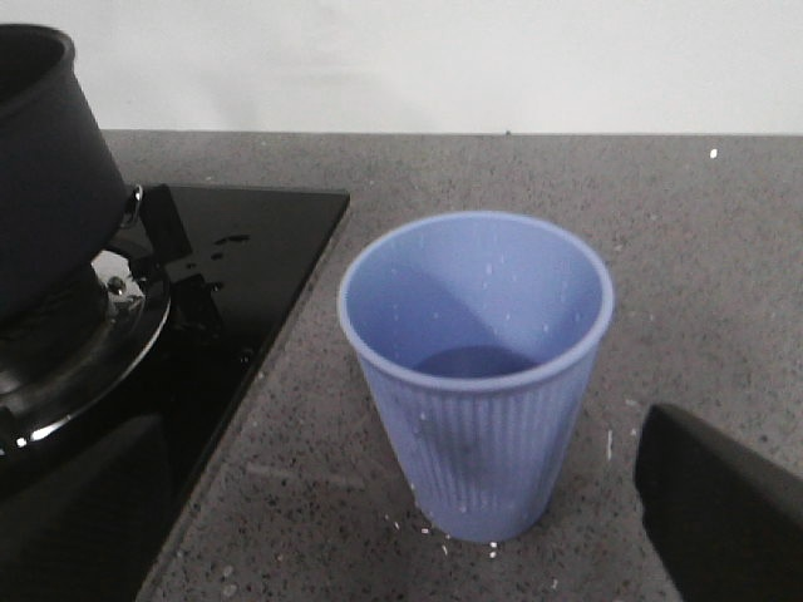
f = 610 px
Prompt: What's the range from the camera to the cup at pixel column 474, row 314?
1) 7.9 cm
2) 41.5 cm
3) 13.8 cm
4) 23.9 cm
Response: 4

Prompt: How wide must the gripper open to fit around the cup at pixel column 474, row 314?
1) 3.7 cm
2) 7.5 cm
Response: 2

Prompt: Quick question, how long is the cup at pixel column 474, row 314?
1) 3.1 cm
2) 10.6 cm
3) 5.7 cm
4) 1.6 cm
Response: 2

